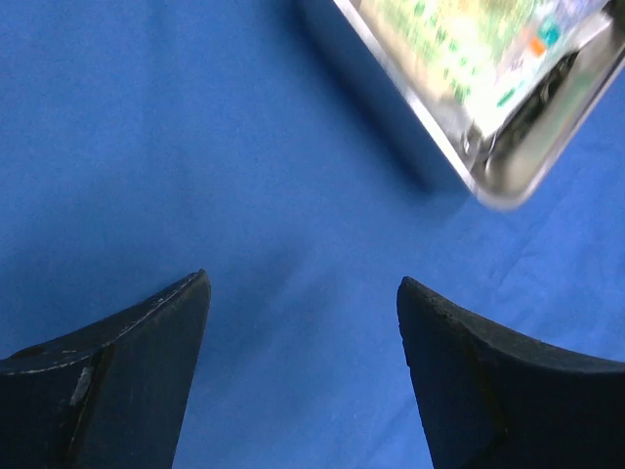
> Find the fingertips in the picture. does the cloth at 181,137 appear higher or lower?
Higher
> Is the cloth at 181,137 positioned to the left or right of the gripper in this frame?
left
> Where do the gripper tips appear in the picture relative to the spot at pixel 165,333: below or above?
Above
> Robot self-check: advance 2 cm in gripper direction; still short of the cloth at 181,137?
Yep
